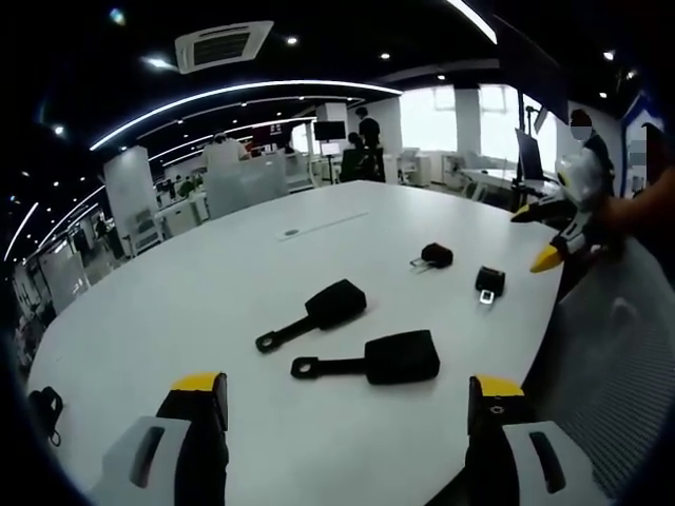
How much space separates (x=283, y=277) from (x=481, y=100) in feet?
16.225

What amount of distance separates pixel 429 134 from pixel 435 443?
17.424 ft

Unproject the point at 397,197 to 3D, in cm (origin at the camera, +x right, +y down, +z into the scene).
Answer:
(19.4, -28.9, 84.9)

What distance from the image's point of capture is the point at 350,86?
4031mm

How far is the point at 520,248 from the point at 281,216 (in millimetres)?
742

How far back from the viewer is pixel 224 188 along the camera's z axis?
0.956 meters

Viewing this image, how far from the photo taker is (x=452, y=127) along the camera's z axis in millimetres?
3545

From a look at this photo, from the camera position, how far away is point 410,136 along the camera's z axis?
4.447 meters

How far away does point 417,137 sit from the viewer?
433.2cm

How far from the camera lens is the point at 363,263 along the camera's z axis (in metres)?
0.421

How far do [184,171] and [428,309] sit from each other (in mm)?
6656

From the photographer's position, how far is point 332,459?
140 millimetres

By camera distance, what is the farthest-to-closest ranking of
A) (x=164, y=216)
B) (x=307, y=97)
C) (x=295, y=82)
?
1. (x=307, y=97)
2. (x=295, y=82)
3. (x=164, y=216)

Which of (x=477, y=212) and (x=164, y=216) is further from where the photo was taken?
(x=164, y=216)

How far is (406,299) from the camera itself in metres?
0.317

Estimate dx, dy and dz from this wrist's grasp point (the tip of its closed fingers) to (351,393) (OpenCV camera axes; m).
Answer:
(0.000, 0.065, 0.084)

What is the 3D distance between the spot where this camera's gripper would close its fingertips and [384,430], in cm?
10.1

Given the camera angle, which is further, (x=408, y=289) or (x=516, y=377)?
(x=408, y=289)

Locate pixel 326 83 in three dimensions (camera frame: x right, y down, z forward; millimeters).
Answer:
(-484, -4067, 3617)

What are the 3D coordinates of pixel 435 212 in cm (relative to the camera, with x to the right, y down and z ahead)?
(27.4, -18.2, 65.7)

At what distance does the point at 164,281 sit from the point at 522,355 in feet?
2.412

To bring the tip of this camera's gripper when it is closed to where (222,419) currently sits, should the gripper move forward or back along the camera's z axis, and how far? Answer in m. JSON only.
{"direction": "back", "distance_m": 0.047}

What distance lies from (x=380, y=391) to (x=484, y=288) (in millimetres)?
232

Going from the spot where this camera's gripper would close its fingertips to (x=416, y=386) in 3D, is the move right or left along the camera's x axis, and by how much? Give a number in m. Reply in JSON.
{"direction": "right", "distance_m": 0.065}

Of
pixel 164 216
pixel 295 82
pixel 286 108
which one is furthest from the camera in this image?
pixel 286 108

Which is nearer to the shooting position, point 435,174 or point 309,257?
point 309,257

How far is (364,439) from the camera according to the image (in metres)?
0.156
